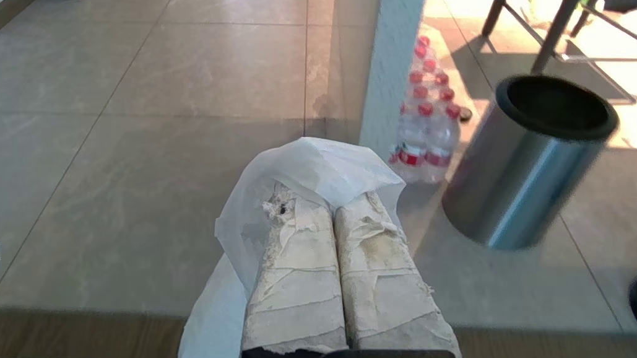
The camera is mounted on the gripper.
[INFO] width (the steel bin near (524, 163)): 0.21 meters.
